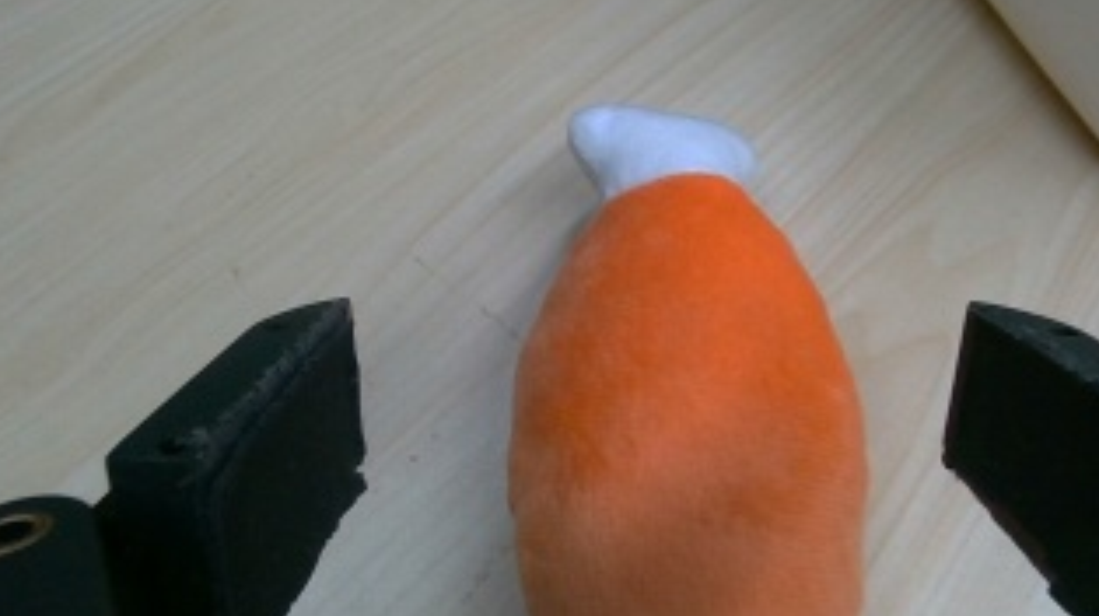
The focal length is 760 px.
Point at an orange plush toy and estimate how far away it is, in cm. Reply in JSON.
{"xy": [687, 439], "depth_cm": 14.0}
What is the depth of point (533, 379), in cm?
16.1
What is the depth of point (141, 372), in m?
0.201
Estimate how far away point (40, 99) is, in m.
0.248
